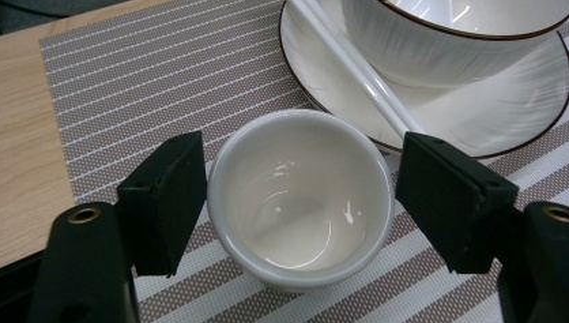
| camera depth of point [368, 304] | 5.8 inches |
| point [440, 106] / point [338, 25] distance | 3.3 inches |
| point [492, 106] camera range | 7.5 inches |
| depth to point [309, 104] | 7.9 inches |
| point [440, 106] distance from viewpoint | 7.6 inches |
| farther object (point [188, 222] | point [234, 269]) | point [234, 269] |
